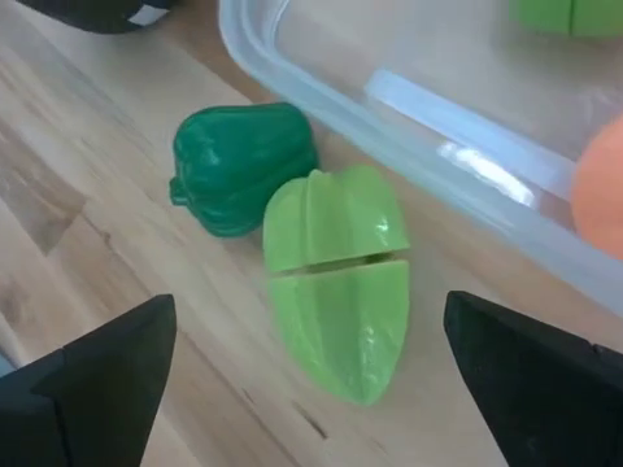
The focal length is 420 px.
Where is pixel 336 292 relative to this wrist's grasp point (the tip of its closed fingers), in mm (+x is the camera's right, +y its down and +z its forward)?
(7, 0, 24)

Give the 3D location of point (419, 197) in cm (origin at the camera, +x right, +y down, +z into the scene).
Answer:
(4.0, -1.3, 16.3)

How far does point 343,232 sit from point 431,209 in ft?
0.144

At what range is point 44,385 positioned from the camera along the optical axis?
0.057 metres

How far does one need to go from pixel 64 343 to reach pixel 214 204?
0.125m

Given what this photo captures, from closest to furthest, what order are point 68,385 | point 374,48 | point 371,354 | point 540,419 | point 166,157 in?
point 68,385, point 540,419, point 371,354, point 374,48, point 166,157

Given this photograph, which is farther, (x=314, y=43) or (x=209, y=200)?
(x=314, y=43)

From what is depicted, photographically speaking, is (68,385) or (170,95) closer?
(68,385)

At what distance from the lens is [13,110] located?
0.779 feet

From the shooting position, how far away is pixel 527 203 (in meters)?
0.153

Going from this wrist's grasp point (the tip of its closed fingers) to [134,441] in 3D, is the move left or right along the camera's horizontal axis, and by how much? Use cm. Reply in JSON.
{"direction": "left", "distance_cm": 3.5}

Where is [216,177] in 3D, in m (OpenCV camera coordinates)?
(-0.033, -0.020, 0.145)

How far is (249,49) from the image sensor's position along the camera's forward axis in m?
0.195

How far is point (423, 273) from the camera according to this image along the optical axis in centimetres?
15.9

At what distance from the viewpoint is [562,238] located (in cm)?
14.9

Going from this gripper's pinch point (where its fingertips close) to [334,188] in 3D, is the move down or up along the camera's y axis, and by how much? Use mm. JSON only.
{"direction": "up", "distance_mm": 34}

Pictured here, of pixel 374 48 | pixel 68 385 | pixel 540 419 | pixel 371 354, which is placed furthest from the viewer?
pixel 374 48

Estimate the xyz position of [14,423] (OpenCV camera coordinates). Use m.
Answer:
(-0.035, 0.023, 0.047)

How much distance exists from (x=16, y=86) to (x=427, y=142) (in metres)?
0.242

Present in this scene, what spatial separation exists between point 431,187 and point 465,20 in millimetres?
67

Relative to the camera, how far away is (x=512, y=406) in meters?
0.085

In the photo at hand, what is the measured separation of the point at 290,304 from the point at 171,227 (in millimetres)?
84

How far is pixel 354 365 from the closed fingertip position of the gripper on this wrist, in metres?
0.035

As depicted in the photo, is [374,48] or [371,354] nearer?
[371,354]

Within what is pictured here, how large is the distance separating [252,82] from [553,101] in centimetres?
12.0

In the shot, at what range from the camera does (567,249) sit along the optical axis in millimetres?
148

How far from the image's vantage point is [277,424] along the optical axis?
0.167m
